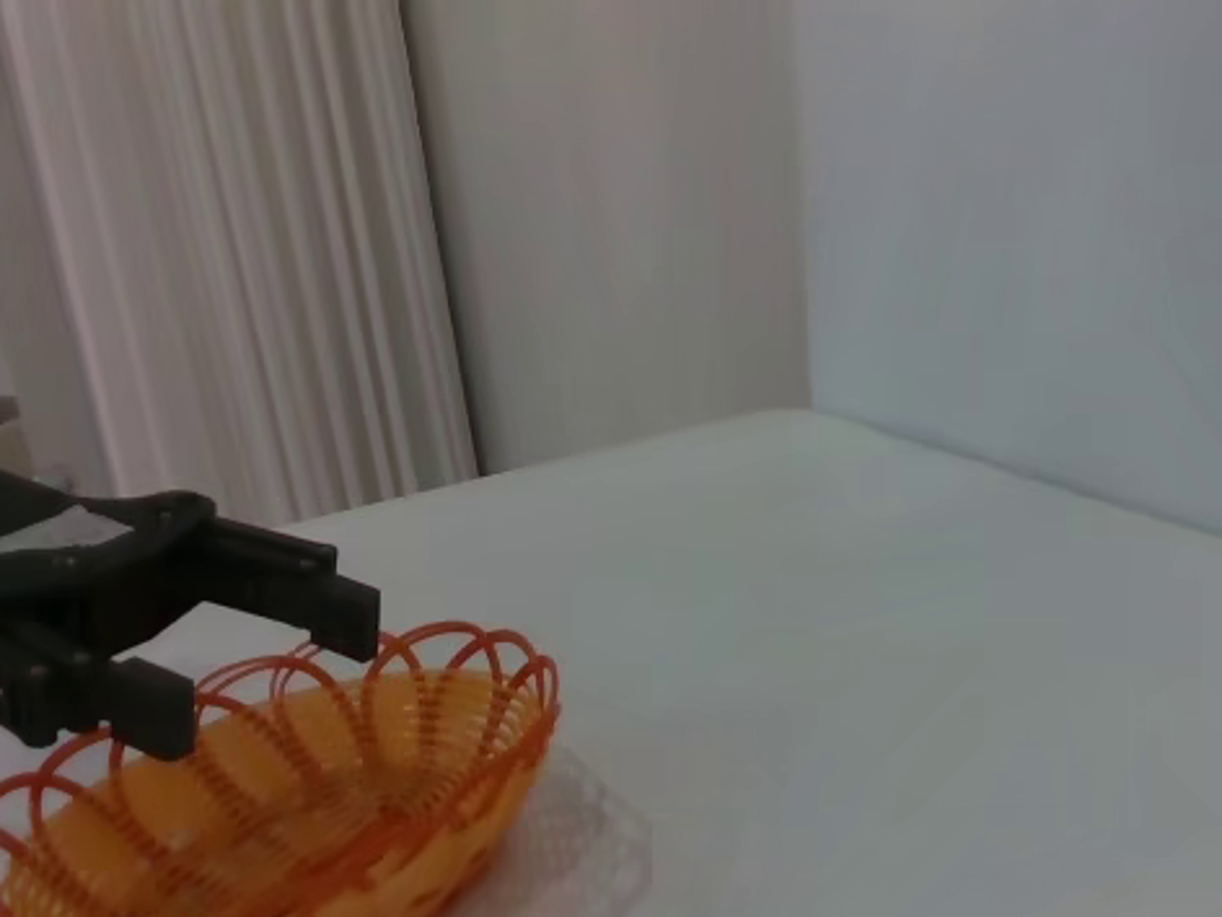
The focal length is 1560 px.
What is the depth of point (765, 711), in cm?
53.1
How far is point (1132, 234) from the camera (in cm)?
63.1
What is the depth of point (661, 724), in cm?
52.9
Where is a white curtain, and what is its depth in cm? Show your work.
Position in the image: (239, 234)
Edges: (64, 275), (432, 213)
Apparent size = sqrt((432 - 64)**2 + (275 - 213)**2) = 373 px
Actual size ~ 46.5 cm
Depth = focal length * actual size / apparent size = 1560 * 46.5 / 373 = 194.5 cm
